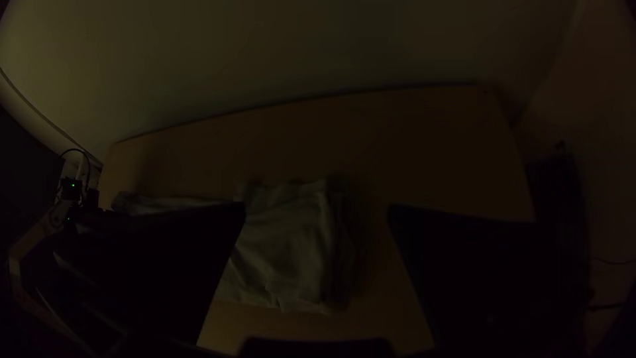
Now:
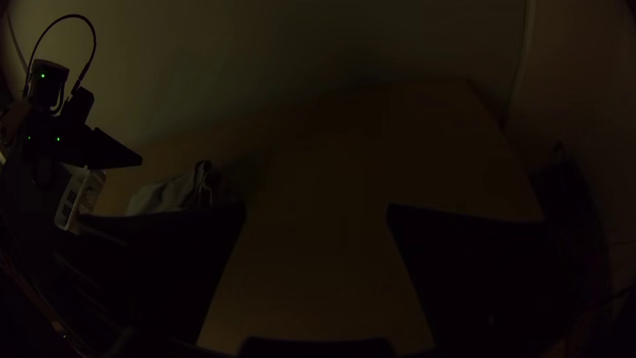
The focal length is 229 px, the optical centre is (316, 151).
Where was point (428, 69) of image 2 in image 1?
[458, 72]
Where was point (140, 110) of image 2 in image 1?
[127, 103]
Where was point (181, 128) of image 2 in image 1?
[175, 119]
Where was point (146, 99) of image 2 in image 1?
[133, 93]
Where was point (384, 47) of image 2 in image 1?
[416, 46]
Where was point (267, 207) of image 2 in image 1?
[287, 237]
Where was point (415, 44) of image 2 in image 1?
[451, 47]
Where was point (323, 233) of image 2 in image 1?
[346, 269]
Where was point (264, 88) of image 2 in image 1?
[271, 81]
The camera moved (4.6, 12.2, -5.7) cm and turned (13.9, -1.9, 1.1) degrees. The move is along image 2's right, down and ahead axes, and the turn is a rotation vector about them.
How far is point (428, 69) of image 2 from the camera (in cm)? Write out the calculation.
Match in image 1: (458, 72)
Lens distortion: too large to triangulate
Depth by eye ≈ 48.1 cm
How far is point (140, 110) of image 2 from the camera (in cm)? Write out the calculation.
Match in image 1: (127, 103)
Lens distortion: too large to triangulate
Depth by eye ≈ 54.4 cm
